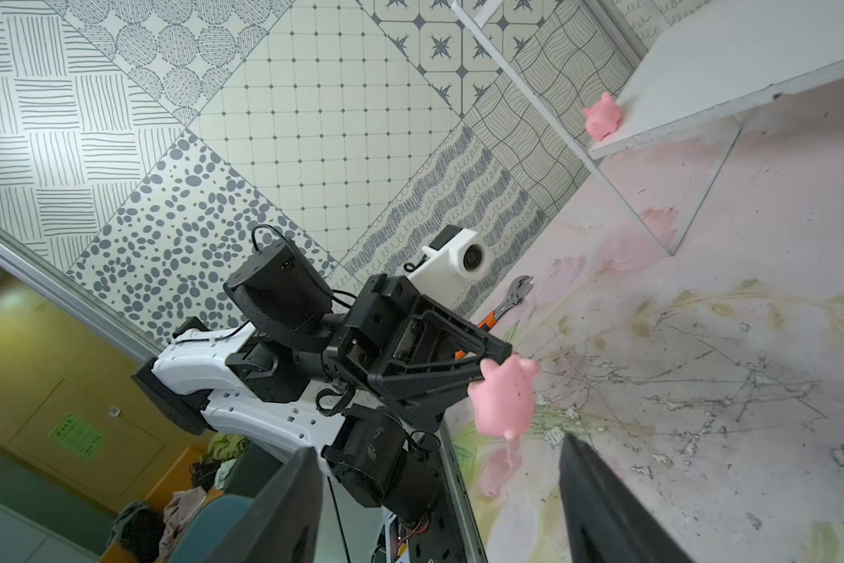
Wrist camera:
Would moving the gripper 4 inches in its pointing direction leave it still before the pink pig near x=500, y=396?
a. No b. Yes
a. No
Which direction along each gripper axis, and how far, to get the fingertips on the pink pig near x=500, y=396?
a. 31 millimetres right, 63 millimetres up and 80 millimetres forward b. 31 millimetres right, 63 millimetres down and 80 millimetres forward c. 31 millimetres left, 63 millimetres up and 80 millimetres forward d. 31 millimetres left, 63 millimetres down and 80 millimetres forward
b. 31 millimetres right, 63 millimetres down and 80 millimetres forward
